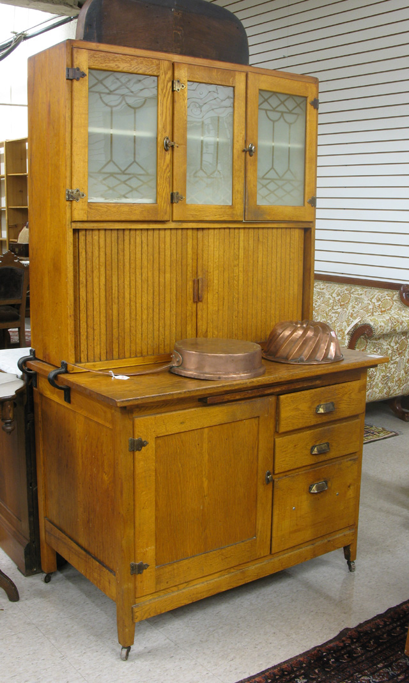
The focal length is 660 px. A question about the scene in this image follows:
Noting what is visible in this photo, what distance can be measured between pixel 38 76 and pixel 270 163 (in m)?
1.03

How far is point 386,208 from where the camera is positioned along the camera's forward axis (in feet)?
18.4

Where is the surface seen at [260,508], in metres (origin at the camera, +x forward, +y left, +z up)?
(2.64, -0.22, -0.66)

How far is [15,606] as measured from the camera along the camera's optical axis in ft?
8.69

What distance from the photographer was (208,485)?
2.48 meters

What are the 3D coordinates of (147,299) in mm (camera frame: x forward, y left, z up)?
(2666, 230, 167)

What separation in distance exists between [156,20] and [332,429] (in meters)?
1.80

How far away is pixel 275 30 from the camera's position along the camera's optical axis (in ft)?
21.4

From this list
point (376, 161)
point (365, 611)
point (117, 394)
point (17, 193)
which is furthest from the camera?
point (17, 193)

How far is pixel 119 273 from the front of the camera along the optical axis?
257 cm

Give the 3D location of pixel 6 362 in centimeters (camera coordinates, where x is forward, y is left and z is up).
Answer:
(312, 93, -10)

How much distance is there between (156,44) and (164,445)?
1547 mm

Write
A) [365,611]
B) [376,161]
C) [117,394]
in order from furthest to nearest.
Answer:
[376,161], [365,611], [117,394]

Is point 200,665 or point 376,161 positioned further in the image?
point 376,161

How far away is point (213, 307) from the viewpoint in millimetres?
2865

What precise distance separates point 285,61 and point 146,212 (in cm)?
467

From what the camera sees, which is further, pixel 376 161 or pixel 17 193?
pixel 17 193

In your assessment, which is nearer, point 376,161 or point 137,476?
point 137,476

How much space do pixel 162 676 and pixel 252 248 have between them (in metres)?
1.74

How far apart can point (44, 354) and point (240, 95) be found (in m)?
1.34

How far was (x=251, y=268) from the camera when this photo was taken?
2963 millimetres

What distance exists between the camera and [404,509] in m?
3.67

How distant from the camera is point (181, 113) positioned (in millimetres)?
2592
